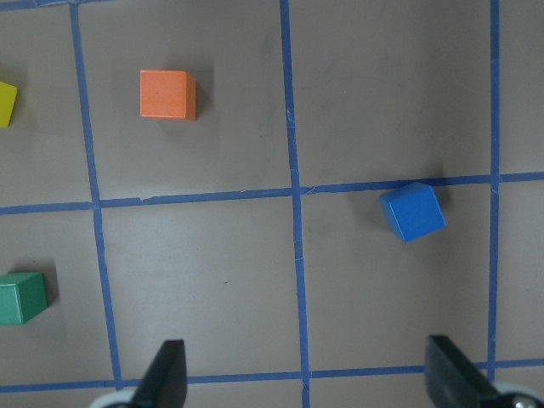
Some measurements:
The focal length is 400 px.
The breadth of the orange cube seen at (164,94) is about 61 mm.
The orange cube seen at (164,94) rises 52 mm from the table.
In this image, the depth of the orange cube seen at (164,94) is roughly 415 mm.
